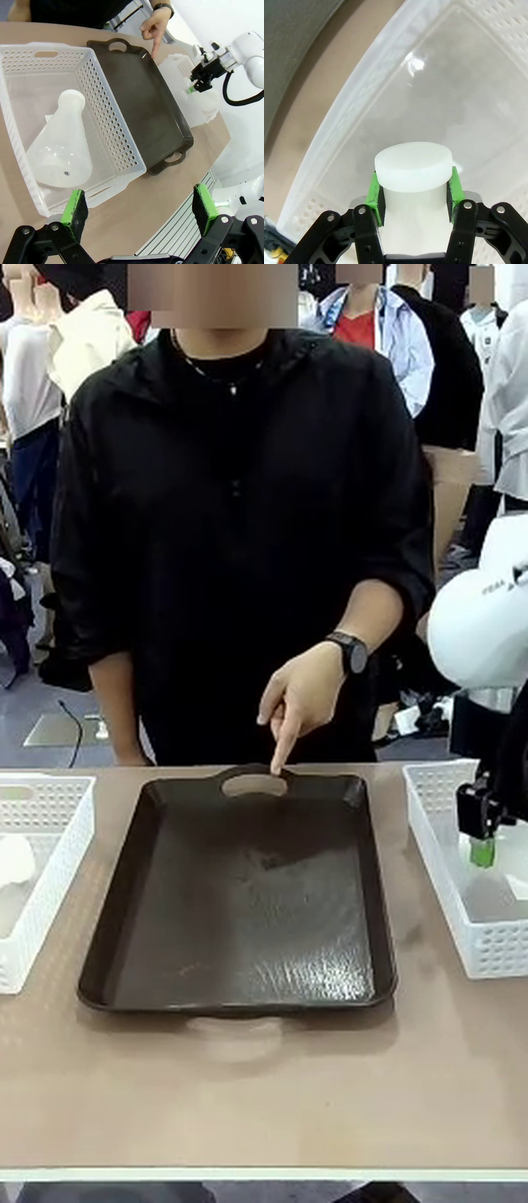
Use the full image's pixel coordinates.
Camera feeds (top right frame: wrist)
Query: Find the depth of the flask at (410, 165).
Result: 0.120 m
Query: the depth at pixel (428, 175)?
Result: 0.115 m
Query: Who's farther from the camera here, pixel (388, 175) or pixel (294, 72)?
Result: pixel (294, 72)
